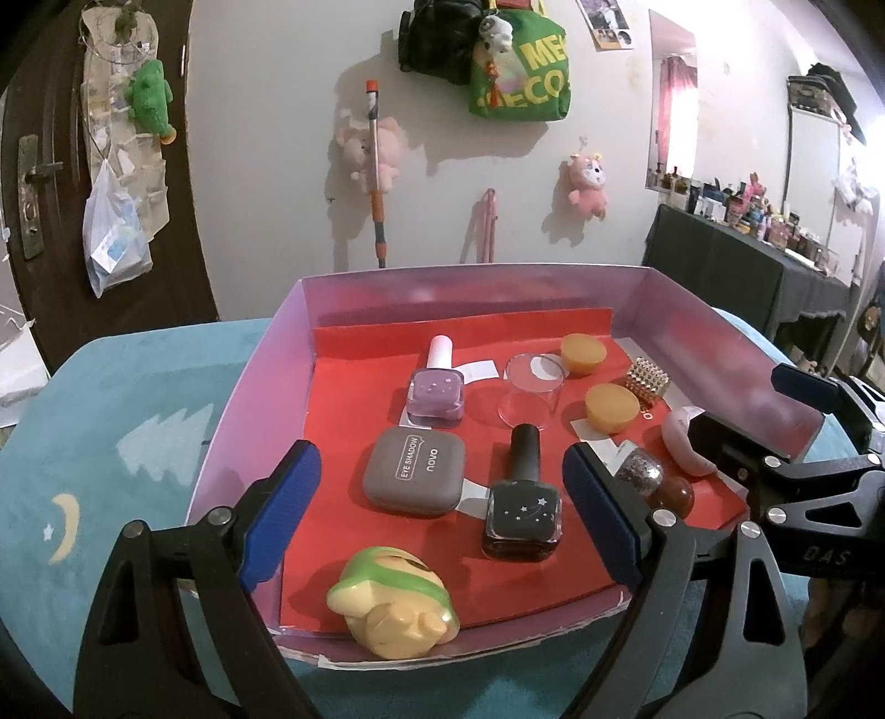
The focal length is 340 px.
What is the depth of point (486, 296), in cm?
26.5
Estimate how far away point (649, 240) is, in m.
1.25
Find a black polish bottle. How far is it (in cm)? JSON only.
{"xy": [524, 515], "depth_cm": 13.3}
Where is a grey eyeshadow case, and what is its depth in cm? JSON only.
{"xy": [416, 468], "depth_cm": 15.9}
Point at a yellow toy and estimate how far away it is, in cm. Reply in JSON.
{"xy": [394, 605], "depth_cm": 8.0}
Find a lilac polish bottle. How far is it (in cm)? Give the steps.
Location: (435, 397)
Edges: (410, 381), (463, 381)
Span in pixels = 463 - 410 = 53 px
Real span ~ 3.4 cm
Distance from the camera = focal length * real span / span in pixels = 340 * 3.4 / 53 = 21.8 cm
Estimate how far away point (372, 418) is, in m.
0.21
